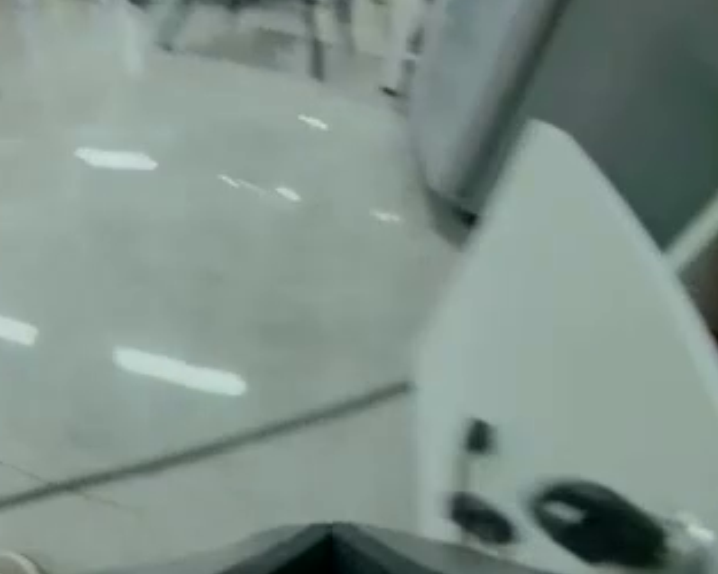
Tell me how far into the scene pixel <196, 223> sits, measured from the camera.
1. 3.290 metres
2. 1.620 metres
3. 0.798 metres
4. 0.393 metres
4

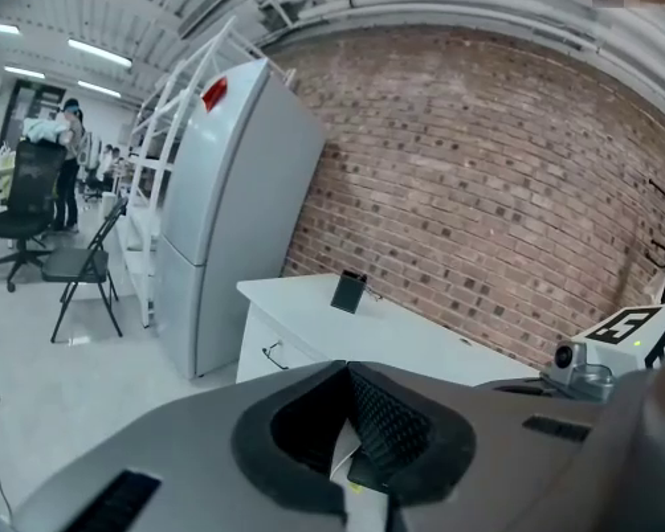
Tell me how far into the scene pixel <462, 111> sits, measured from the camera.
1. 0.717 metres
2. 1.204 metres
1

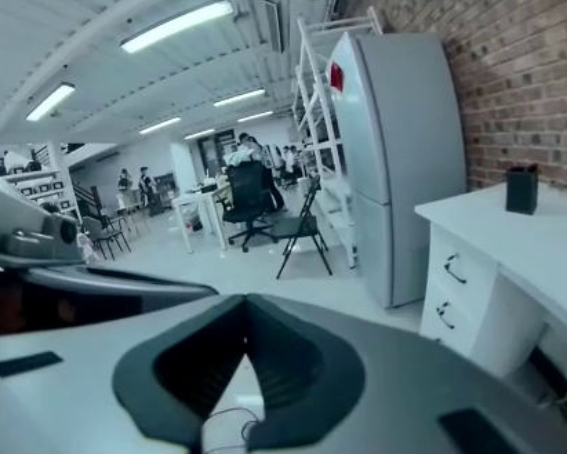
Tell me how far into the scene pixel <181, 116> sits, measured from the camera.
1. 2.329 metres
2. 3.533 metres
2

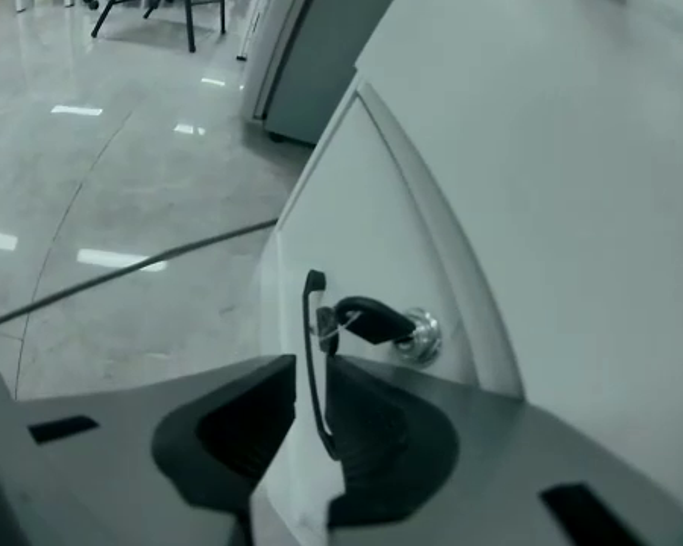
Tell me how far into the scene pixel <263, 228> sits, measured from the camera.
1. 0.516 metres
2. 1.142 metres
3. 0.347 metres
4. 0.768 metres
3

